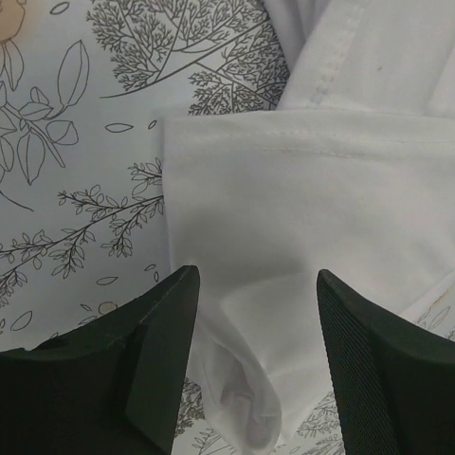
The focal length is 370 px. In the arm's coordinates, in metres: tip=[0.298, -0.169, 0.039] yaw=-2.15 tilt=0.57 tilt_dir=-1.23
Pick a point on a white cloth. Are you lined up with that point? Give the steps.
White cloth: pixel (354, 190)
Spot straight below the gripper: (245, 263)
Error right in the image ≈ 0.045 m
Error up in the image ≈ 0.030 m
Image right, in the arm's axes = (cos(yaw), sin(yaw)) = (cos(-2.15), sin(-2.15)) = (-0.547, -0.837)
Image up, in the arm's axes = (-sin(yaw), cos(yaw)) = (0.837, -0.547)
Move = error right * image right + error up * image up = 0.045 * (-0.547, -0.837) + 0.030 * (0.837, -0.547) = (0.000, -0.054) m
Goal = tip + move = (0.298, -0.169) + (0.000, -0.054) = (0.298, -0.223) m
Length of the move = sqrt(0.000^2 + (-0.054)^2) = 0.054 m
Lined up (within 0.02 m)? 0.054 >= 0.02, so no
